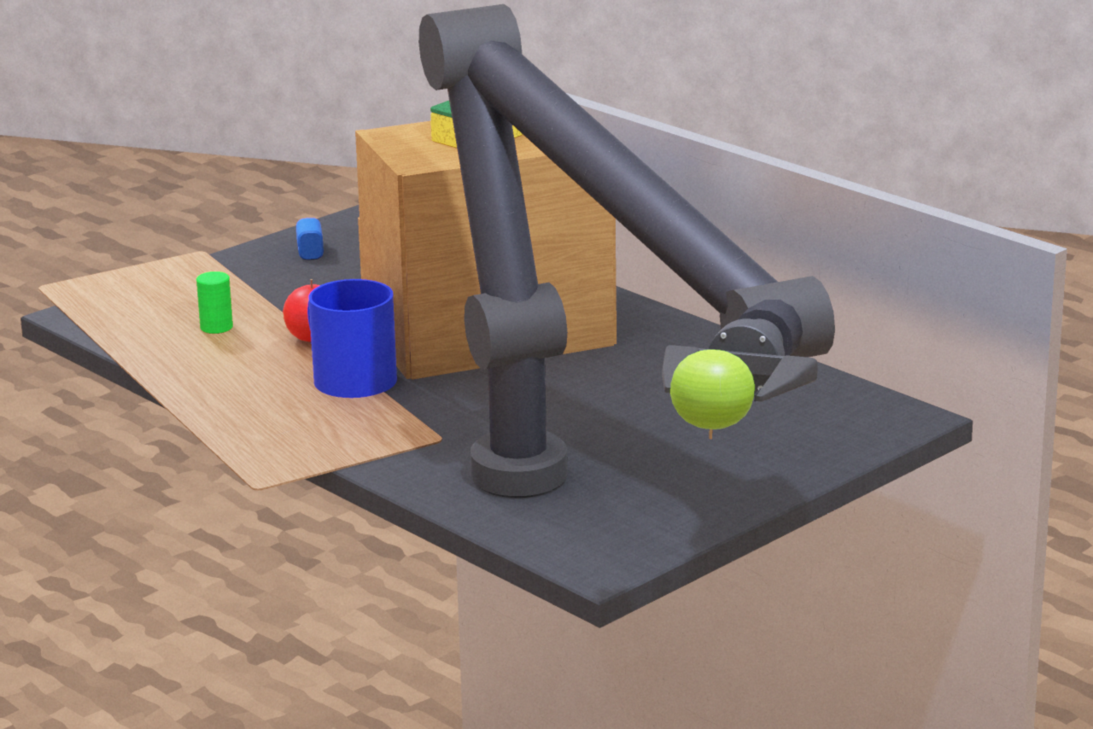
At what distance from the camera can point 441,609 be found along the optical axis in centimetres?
419.5

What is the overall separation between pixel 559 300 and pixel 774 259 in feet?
1.85

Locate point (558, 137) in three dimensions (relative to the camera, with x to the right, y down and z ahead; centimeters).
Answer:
(1.1, -21.4, 241.8)

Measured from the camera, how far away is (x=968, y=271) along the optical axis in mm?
2785

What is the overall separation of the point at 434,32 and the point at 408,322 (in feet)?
1.37

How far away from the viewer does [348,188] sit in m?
6.01

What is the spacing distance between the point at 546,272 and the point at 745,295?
1.796 ft

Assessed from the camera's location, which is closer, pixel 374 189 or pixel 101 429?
pixel 374 189

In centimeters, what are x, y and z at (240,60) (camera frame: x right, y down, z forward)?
(-72.7, -72.3, 611.9)

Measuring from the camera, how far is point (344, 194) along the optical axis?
19.604ft

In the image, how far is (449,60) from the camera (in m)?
2.46

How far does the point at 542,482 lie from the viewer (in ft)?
8.34

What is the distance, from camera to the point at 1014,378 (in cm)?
278.3

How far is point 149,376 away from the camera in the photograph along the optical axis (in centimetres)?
282.3

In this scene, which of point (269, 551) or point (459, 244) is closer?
point (459, 244)

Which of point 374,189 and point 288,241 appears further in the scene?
point 288,241

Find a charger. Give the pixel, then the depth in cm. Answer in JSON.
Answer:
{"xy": [309, 239], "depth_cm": 311.9}

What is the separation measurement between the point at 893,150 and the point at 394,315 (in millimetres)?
3074

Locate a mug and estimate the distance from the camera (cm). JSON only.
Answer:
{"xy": [353, 338], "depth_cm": 273.3}
